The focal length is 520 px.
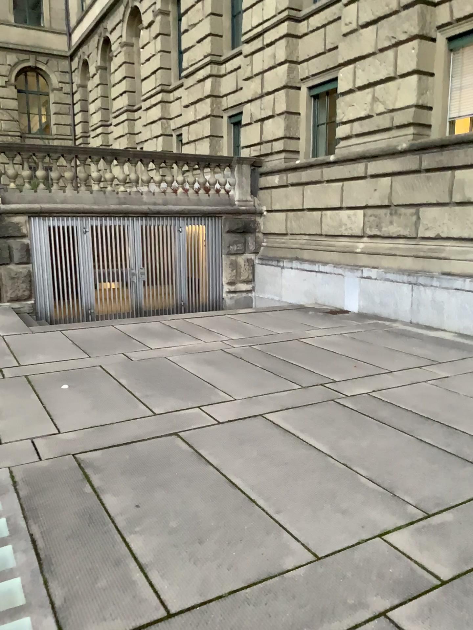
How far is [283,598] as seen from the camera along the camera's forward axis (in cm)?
215

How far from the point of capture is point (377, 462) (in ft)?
11.0

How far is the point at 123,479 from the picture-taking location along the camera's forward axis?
3.12 m

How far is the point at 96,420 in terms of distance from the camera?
402 centimetres

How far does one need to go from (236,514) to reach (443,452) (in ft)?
5.13

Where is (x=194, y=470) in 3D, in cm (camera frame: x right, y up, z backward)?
(-26, -101, -327)

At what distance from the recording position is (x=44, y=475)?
3154mm

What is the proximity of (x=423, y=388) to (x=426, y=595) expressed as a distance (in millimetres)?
2791

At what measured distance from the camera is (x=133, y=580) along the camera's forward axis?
7.38 ft

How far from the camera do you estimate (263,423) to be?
404 centimetres

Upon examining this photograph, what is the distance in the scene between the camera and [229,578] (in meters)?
2.27

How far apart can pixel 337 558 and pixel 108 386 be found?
2951mm

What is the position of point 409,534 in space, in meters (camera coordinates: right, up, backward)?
(0.86, -1.12, -2.59)

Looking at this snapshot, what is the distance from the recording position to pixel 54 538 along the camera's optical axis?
8.30ft

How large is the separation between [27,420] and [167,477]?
145cm

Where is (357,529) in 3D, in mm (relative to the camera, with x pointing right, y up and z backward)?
(613, -1115, -2635)
